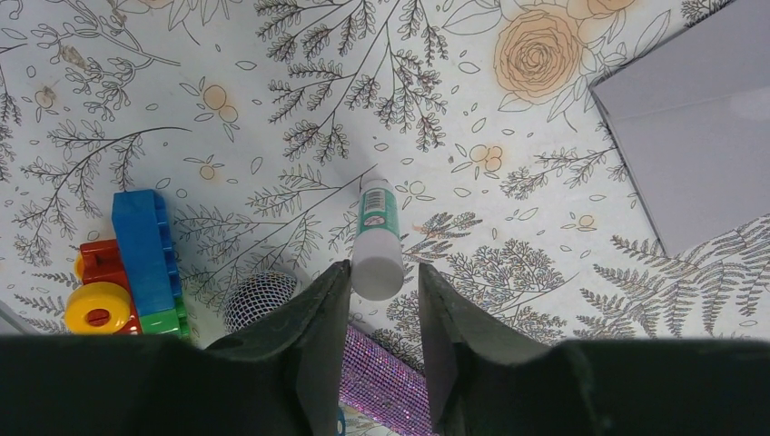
Query: What left-right shift would put the TCP in line with the glue stick?
Result: left 1 mm
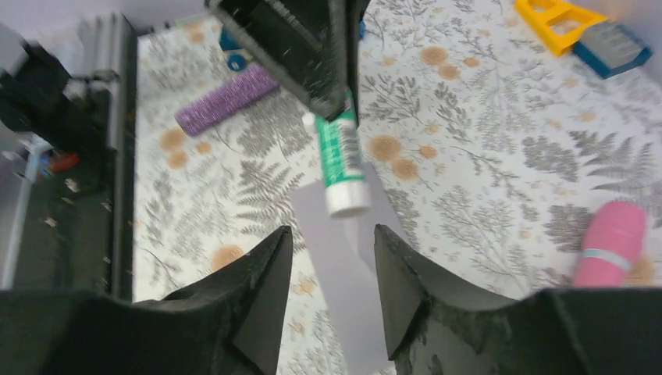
Query: What left-right shift would put the TCP in line with the glue stick at (346, 183)?
Result: right 6 mm
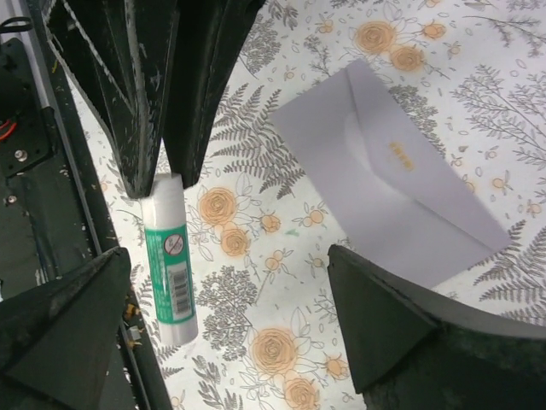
Query: What left-right shift would put the TCP in line with the glue stick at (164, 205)?
Result: left 27 mm
